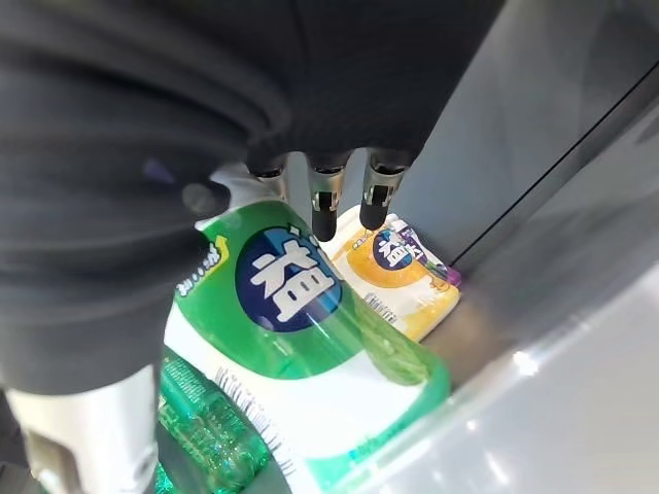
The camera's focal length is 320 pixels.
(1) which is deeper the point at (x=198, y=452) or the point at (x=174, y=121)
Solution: The point at (x=198, y=452).
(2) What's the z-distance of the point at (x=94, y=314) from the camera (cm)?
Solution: Approximately 5.3 centimeters.
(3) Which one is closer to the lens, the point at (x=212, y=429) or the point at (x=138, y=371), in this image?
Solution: The point at (x=138, y=371).
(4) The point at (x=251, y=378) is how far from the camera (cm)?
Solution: Approximately 7.5 centimeters.
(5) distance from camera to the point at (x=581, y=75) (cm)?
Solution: Approximately 24.0 centimeters.
